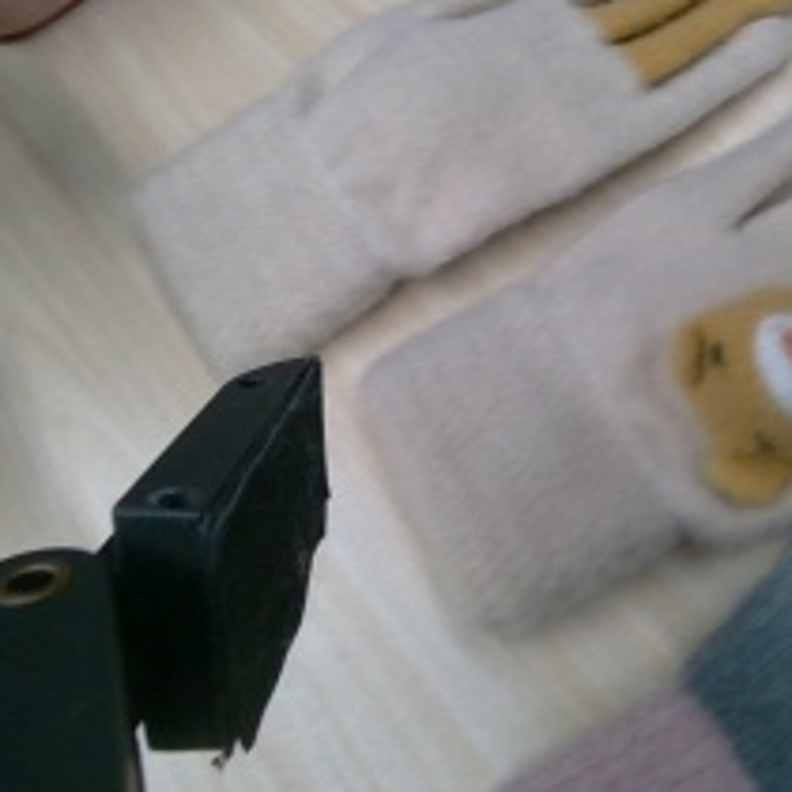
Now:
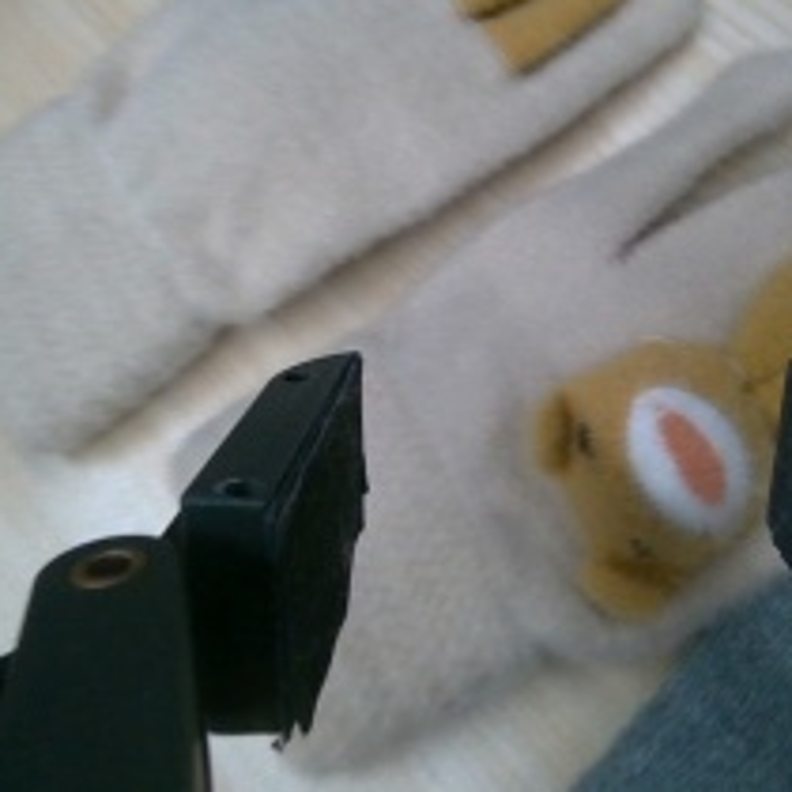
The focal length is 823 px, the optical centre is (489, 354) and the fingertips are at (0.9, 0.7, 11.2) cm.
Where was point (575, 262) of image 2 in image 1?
[697, 232]
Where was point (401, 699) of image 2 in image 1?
[563, 561]
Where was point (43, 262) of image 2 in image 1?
[254, 222]
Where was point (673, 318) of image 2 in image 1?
[782, 273]
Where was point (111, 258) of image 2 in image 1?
[311, 220]
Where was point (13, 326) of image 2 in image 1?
[229, 270]
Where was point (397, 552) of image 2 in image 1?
[557, 449]
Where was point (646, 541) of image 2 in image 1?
[768, 433]
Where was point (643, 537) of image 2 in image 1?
[765, 429]
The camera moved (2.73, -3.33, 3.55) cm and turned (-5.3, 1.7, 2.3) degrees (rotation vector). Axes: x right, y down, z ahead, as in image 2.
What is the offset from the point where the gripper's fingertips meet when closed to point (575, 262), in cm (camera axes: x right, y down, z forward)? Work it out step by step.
In image 1: (697, 232)
Lens distortion: small
With the camera's turn undone = (697, 232) rotated by (5.3, -1.7, -2.3) degrees = (668, 146)
Shift in y = 146 − 262 = -116 px
Pixels from centre = 146 − 354 = -208 px
Depth = (focal length × move down − pixels from centre × move ahead) / shift = (823 × (-3.33) − (-208) × 3.55) / (-116) = (-2740.59 − (-738.4)) / (-116) = -2002.19 / (-116) = 17.3 cm
Right of the camera = (x − centre x) × depth / focal length = (575 − 489) × 17.3 / 823 = 1.8 cm
Down from the camera = (y − centre y) × depth / focal length = (262 − 354) × 17.3 / 823 = -1.9 cm
Offset = (right, down, depth) − fingertips = (1.8, -1.9, 17.3) − (0.9, 0.7, 11.2) = (0.9, -2.6, 6.1) cm
Is that point where the fingertips would close? no
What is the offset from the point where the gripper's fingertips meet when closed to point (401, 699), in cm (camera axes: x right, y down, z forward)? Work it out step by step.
In image 1: (563, 561)
Lens distortion: small
With the camera's turn undone = (563, 561) rotated by (5.3, -1.7, -2.3) degrees = (544, 479)
Shift in y = 479 − 699 = -220 px
Pixels from centre = 479 − 354 = 125 px
Depth = (focal length × move down − pixels from centre × move ahead) / shift = (823 × (-3.33) − 125 × 3.55) / (-220) = (-2740.59 − 443.75) / (-220) = -3184.34 / (-220) = 14.5 cm
Right of the camera = (x − centre x) × depth / focal length = (401 − 489) × 14.5 / 823 = -1.6 cm
Down from the camera = (y − centre y) × depth / focal length = (699 − 354) × 14.5 / 823 = 6.1 cm
Offset = (right, down, depth) − fingertips = (-1.6, 6.1, 14.5) − (0.9, 0.7, 11.2) = (-2.5, 5.4, 3.3) cm
Is that point where the fingertips would close? no
